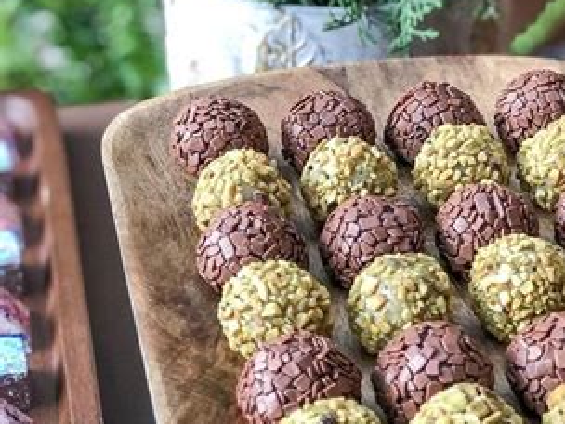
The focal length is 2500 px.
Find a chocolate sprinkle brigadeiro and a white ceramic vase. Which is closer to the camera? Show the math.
Chocolate sprinkle brigadeiro: pixel (564, 357), depth: about 68.9 cm
White ceramic vase: pixel (251, 34), depth: about 86.3 cm
Depths: 68.9 < 86.3
Closer to the camera: chocolate sprinkle brigadeiro
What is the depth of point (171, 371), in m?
0.692
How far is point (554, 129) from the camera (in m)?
0.783
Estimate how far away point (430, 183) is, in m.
0.776
